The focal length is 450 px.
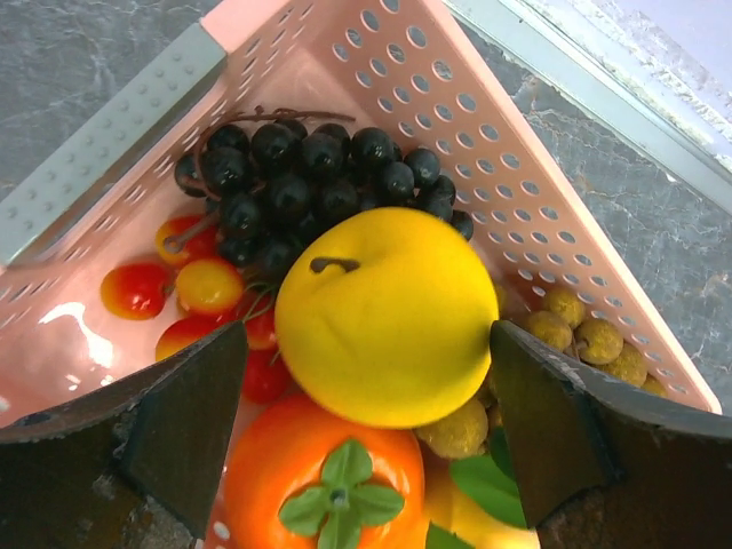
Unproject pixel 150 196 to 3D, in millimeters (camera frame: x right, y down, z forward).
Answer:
(-94, -33, 186)

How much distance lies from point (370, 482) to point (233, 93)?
0.162 m

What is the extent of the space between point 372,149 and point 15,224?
4.90 inches

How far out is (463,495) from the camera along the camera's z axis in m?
0.204

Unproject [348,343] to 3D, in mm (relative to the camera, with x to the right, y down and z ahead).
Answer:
(-8, 22, 142)

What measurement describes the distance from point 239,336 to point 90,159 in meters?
0.064

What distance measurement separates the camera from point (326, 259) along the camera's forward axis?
0.149m

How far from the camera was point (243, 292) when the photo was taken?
0.591ft

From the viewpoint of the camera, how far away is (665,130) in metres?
0.309

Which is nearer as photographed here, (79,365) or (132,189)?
(132,189)

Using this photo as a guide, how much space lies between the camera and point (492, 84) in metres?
0.158

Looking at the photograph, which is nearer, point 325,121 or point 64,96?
point 64,96

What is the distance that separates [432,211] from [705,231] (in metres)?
0.271

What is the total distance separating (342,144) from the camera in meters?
0.185

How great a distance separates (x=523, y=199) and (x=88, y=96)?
0.608 feet

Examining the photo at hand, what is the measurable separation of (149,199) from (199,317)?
57mm

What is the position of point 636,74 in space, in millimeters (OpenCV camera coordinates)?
(171, -129, 286)

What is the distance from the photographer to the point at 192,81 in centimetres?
12.3

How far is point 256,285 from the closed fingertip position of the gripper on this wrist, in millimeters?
63

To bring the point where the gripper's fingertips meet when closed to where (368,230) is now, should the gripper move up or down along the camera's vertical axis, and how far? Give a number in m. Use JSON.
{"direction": "up", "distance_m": 0.034}

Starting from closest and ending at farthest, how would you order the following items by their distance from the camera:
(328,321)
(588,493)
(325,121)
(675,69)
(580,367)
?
(588,493)
(580,367)
(328,321)
(325,121)
(675,69)

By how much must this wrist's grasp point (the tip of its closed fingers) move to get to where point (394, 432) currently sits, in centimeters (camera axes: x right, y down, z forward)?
(1.1, 4.8, 3.9)

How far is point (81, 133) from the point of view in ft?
0.372

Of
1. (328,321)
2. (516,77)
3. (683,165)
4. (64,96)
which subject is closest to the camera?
(328,321)

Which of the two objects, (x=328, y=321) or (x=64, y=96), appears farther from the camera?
(x=64, y=96)

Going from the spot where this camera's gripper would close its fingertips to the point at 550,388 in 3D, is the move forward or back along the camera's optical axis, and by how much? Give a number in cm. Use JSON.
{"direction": "back", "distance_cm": 5.2}

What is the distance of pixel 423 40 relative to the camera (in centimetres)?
15.8
